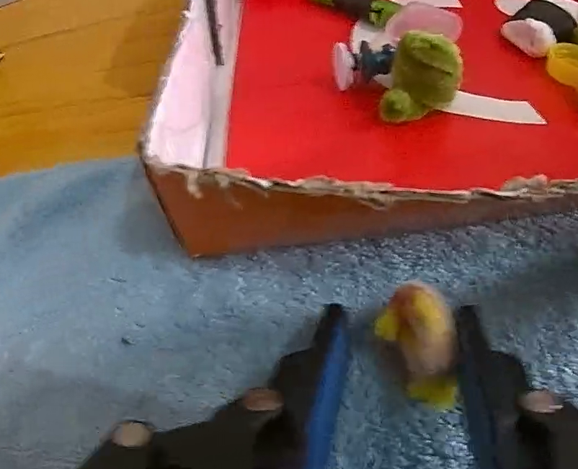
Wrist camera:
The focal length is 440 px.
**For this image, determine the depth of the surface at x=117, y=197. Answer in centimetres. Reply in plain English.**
Measured from the camera, the surface at x=117, y=197 is 16.6 cm away.

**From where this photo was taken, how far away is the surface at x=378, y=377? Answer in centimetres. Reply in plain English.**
The z-distance from the camera to the surface at x=378, y=377 is 11.8 cm.

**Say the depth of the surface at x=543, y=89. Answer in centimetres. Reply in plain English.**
Seen from the camera, the surface at x=543, y=89 lies at a depth of 18.0 cm.

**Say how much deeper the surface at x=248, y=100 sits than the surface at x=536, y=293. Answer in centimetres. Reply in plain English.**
The additional distance from the camera to the surface at x=248, y=100, beyond the surface at x=536, y=293, is 6.4 cm.

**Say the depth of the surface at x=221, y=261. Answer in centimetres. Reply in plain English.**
The scene depth at the surface at x=221, y=261 is 14.5 cm.

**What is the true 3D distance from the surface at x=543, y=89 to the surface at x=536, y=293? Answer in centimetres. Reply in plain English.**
The distance from the surface at x=543, y=89 to the surface at x=536, y=293 is 11.5 cm.

